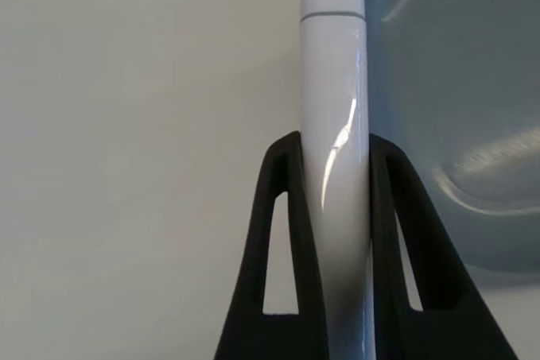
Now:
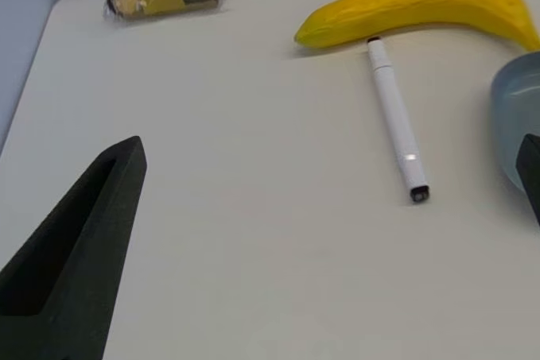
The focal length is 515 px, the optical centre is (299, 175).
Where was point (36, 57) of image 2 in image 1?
out of view
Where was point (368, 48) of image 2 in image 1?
out of view
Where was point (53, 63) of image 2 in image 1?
out of view
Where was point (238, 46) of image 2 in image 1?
out of view
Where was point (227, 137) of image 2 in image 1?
out of view
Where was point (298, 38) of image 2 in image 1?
out of view
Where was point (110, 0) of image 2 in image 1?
out of view
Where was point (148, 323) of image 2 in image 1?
out of view
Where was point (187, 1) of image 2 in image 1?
out of view
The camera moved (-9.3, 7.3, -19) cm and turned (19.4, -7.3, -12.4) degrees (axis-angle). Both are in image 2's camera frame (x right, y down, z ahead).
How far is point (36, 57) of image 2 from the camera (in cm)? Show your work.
In image 1: out of view, so can't triangulate
Estimated depth ≈ 52.2 cm
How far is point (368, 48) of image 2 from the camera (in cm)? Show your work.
In image 1: out of view, so can't triangulate
Estimated depth ≈ 43.8 cm
